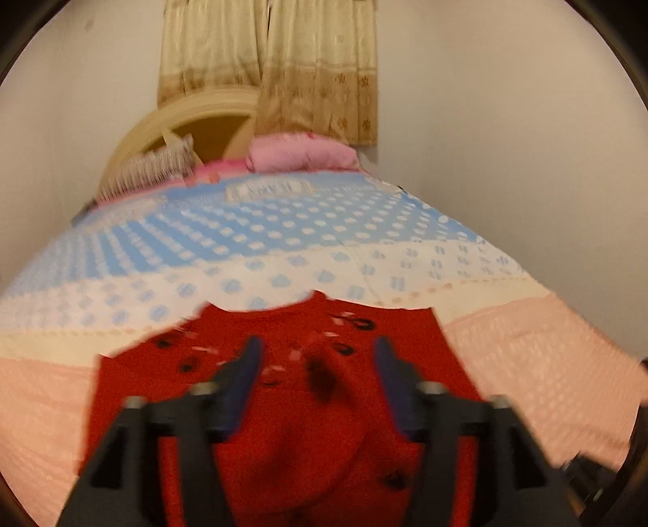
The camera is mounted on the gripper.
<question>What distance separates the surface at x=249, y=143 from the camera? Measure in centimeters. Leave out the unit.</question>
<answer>141.5</answer>
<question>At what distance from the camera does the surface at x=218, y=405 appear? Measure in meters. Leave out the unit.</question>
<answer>0.066</answer>
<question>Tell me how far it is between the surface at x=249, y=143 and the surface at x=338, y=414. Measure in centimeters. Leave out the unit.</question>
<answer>163.9</answer>
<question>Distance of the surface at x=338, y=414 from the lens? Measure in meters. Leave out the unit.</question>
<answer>0.200</answer>
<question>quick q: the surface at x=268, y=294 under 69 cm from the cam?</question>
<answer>yes</answer>
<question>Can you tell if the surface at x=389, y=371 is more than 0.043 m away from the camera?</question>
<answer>yes</answer>
